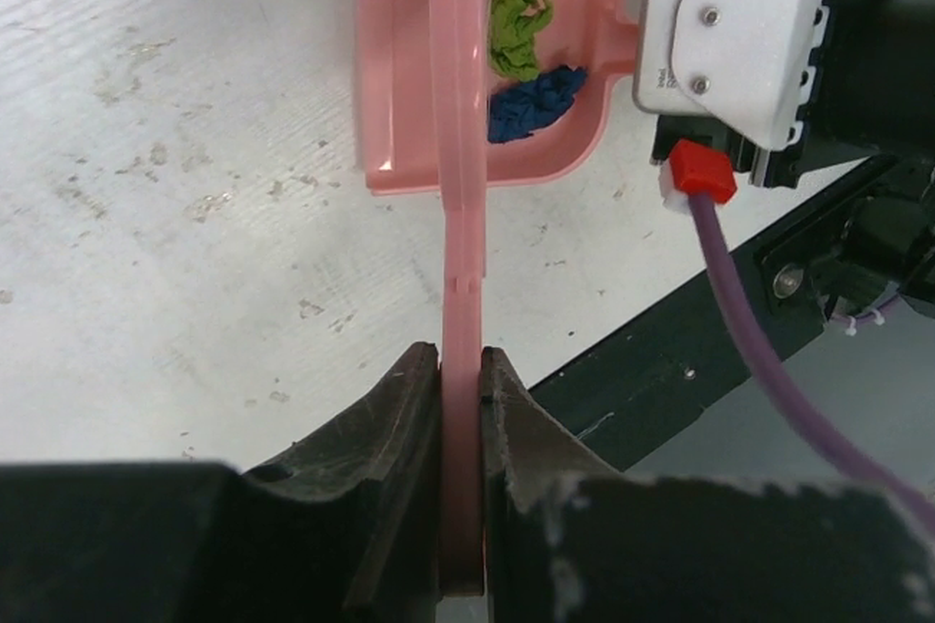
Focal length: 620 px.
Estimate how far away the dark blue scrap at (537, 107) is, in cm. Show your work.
Real span ≈ 2.7 cm
Opposite edges: (527, 82), (546, 127)
Span in the image = √((546 - 527)² + (127 - 82)²) = 49 px
Distance from the camera = focal length · real span / span in the image = 620 · 2.7 / 49 = 34.2 cm
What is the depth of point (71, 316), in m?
0.306
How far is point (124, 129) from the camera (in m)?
0.280
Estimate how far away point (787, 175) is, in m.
0.237
